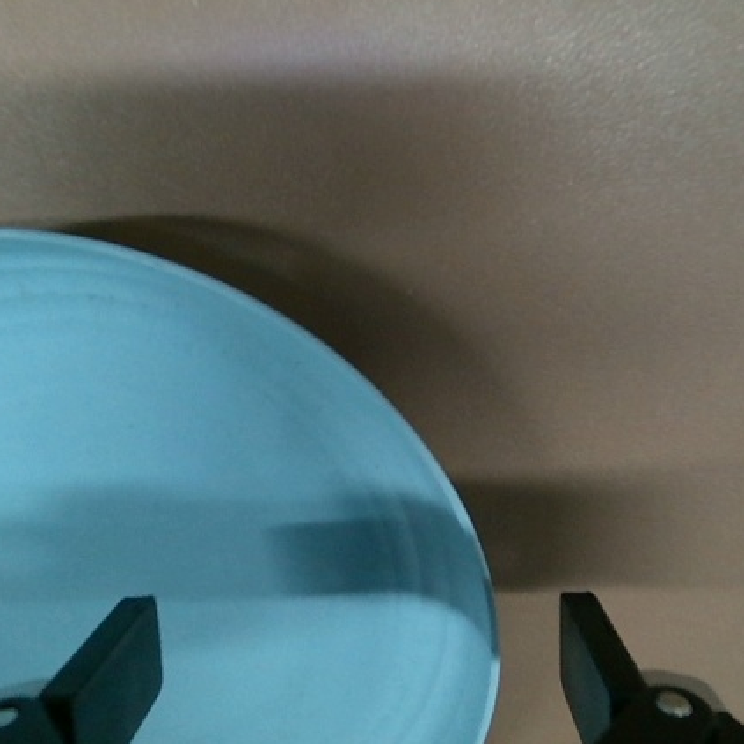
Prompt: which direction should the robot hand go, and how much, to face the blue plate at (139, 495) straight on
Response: 5.6 cm to the left and 2.4 cm up.

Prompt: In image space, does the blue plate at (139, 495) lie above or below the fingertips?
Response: In the 2D image, the blue plate at (139, 495) is above the fingertips.

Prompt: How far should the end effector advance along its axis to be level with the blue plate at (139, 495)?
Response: It's 1.0 cm.

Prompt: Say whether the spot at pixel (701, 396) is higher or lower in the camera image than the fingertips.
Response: In the camera image, the spot at pixel (701, 396) appears higher than the fingertips.

